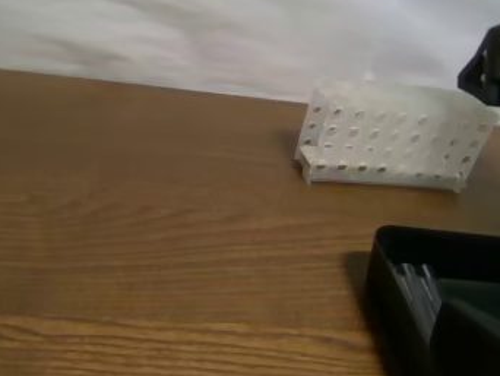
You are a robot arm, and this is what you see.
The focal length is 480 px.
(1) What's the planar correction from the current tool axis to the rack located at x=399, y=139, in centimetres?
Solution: right: 17.7 centimeters, then down: 12.3 centimeters
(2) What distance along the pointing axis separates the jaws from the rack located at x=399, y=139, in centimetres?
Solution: approx. 36.6 centimeters
